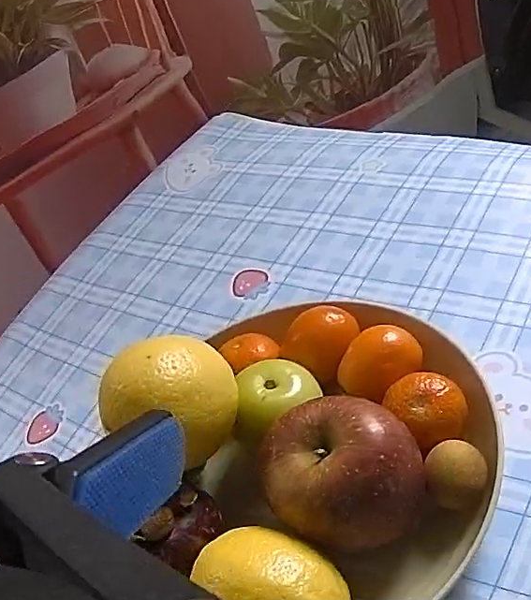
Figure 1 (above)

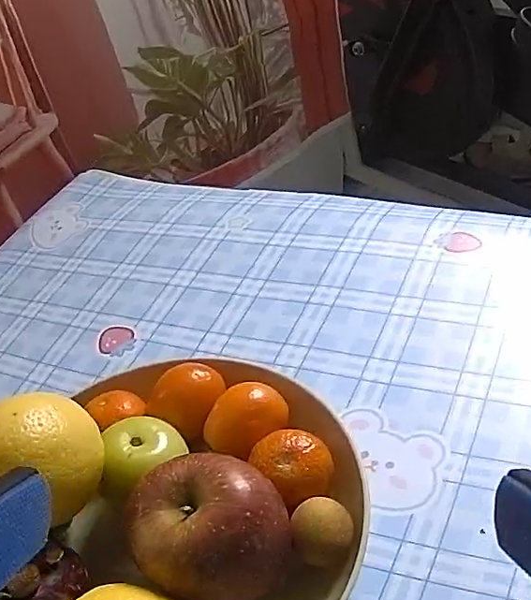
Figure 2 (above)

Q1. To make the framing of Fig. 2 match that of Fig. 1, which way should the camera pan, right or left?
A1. Left.

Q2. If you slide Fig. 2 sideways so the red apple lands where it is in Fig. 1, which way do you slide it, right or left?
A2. Right.

